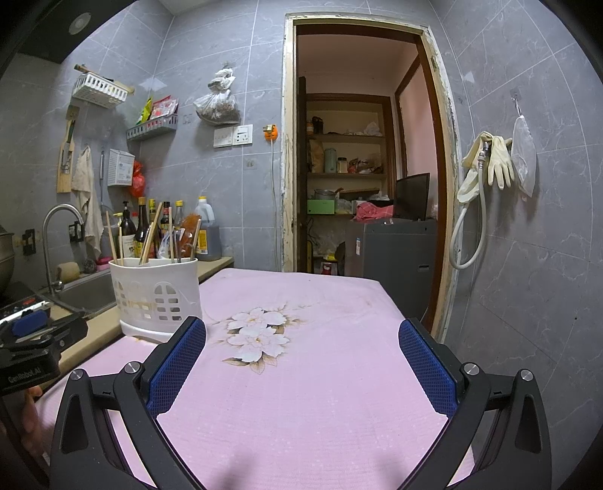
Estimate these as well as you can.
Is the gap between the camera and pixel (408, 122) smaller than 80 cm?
No

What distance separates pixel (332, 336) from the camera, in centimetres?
35 cm

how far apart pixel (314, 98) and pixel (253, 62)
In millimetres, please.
1358 mm

